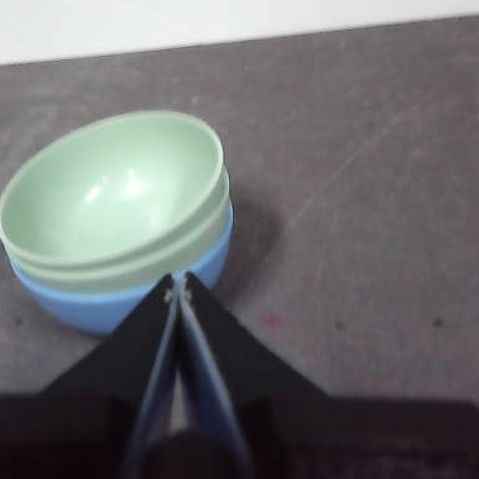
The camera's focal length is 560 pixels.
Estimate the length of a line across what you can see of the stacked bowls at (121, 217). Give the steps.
Physical span ≈ 12.8 cm
Edges: (11, 267), (227, 170)
Apparent span = √((227 - 11)² + (267 - 170)²) = 237 px
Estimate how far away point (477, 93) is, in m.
0.53
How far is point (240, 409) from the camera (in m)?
0.07
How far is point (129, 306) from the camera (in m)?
0.29
